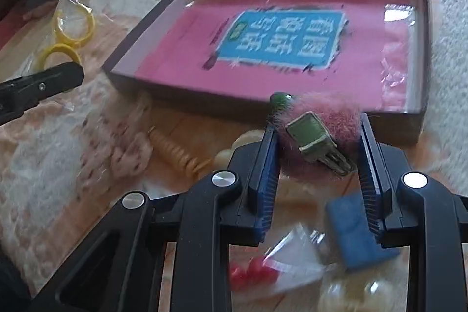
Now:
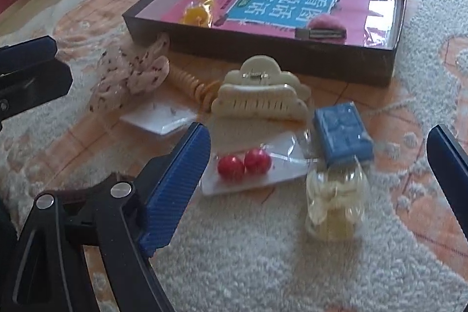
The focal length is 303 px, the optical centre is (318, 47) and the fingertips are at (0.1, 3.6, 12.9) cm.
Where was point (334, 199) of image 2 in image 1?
out of view
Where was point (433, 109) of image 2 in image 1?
out of view
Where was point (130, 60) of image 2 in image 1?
[113, 128]
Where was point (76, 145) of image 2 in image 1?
[74, 229]
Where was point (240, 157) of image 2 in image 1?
[244, 268]
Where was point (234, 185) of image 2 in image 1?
[240, 296]
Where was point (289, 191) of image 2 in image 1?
[302, 296]
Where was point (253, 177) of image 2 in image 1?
[259, 288]
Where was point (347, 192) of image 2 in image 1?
out of view
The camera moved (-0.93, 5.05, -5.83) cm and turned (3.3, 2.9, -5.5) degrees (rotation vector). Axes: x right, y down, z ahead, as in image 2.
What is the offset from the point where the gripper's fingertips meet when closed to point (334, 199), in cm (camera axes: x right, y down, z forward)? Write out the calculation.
In image 1: out of view, so can't triangulate
Depth: about 14.7 cm
Right of the camera: about 0.9 cm
Down from the camera: about 8.1 cm
From the fingertips = (right, down, depth) - fingertips = (0.9, 8.1, 14.7) - (0.1, 3.6, 12.9) = (0.8, 4.5, 1.8) cm
If I closed now, would that point be between the fingertips? no
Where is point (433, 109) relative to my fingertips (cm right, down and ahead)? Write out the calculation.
In image 1: out of view, so can't triangulate
Depth: about 22.2 cm
Right of the camera: about 9.1 cm
Down from the camera: about 4.8 cm
From the fingertips = (right, down, depth) - fingertips = (9.1, 4.8, 22.2) - (0.1, 3.6, 12.9) = (9.0, 1.2, 9.3) cm
If I closed now, would that point be between the fingertips? no
